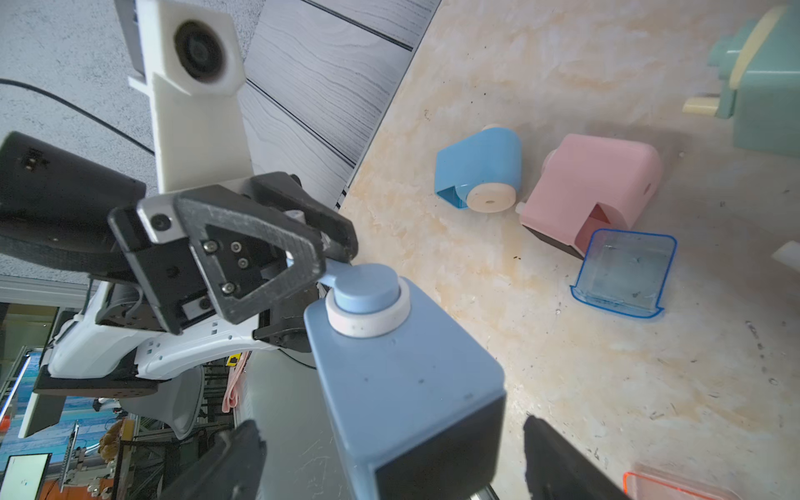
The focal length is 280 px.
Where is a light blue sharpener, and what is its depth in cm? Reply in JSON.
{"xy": [412, 382], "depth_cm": 7.9}
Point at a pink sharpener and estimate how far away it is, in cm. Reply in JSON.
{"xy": [601, 176], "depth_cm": 19.7}
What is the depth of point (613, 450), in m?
0.206
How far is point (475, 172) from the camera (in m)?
0.273
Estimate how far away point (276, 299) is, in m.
0.126
